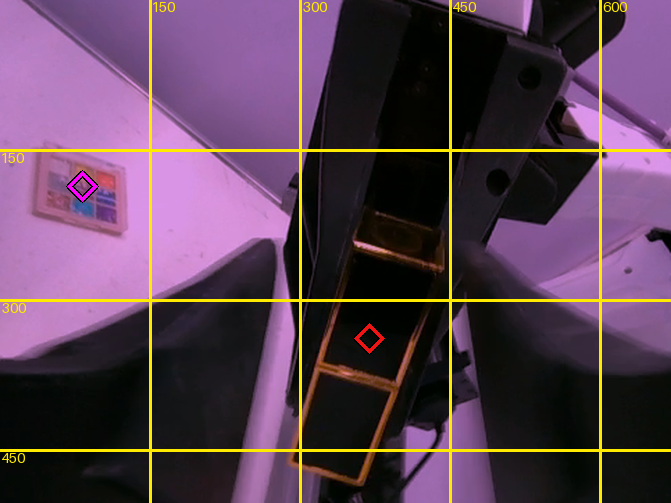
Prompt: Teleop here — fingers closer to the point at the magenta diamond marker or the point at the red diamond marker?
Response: The point at the red diamond marker

